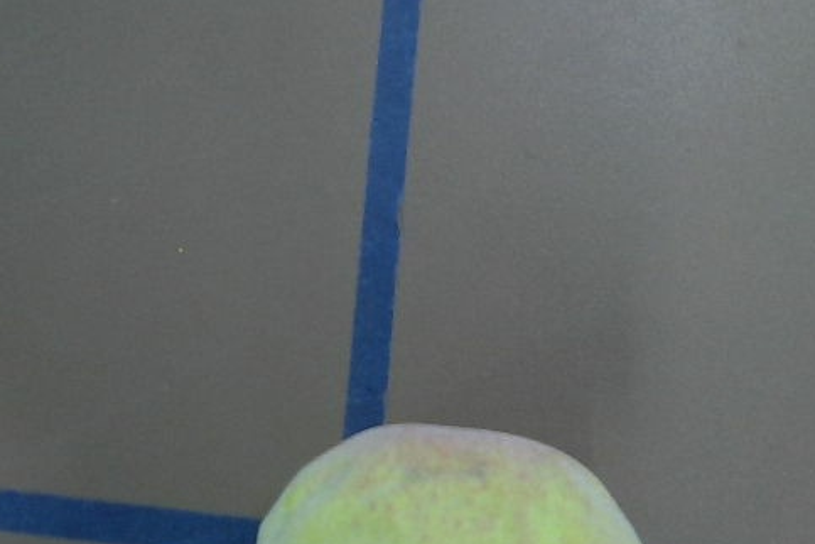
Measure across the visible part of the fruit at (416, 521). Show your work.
True span ≈ 6.9 cm
Endpoints: (264, 521), (626, 521)
Apparent span = 626 - 264 = 362 px
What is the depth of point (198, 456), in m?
0.193
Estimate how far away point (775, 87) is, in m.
0.205
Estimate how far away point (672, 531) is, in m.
0.190
